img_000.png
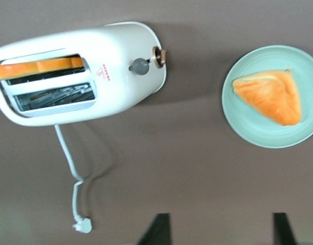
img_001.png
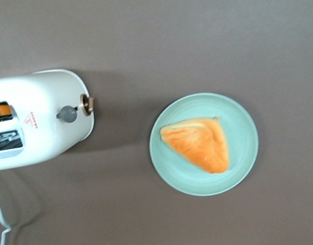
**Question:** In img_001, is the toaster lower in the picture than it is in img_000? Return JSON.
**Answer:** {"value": "yes"}

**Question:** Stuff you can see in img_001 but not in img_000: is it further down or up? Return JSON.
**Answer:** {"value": "up"}

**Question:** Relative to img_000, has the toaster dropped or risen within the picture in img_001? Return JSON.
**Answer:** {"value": "dropped"}

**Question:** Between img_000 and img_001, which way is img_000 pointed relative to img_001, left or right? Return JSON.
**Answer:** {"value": "left"}

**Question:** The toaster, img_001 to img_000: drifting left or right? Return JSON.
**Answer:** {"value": "right"}

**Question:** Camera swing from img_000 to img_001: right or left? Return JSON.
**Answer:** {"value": "right"}

